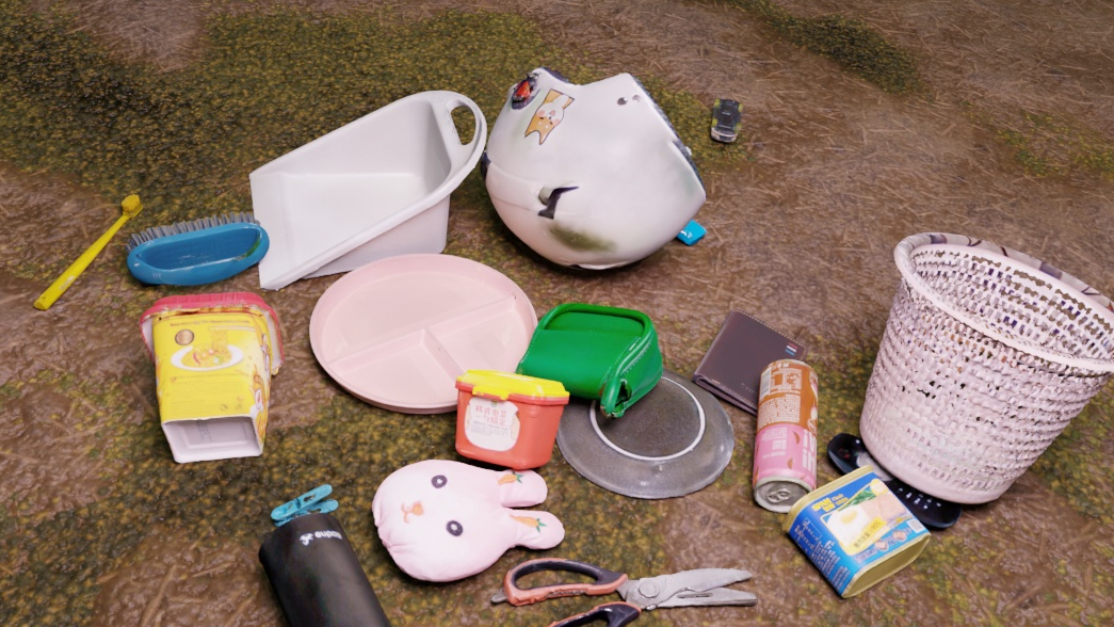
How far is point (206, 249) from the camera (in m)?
0.999
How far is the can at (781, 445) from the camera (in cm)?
93.4
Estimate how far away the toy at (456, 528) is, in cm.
83.8
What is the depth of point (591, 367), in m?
0.916
